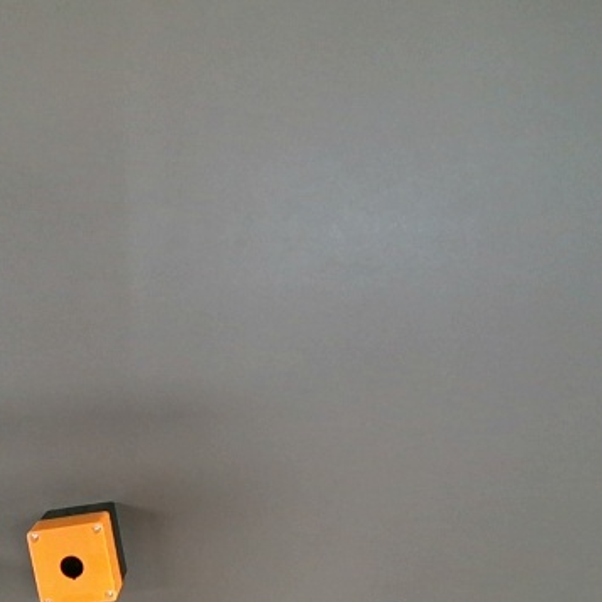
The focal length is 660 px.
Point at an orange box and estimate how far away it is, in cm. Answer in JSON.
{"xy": [76, 553], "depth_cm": 60.2}
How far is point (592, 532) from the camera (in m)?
0.65
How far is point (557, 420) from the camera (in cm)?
63.8
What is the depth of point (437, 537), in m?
0.66
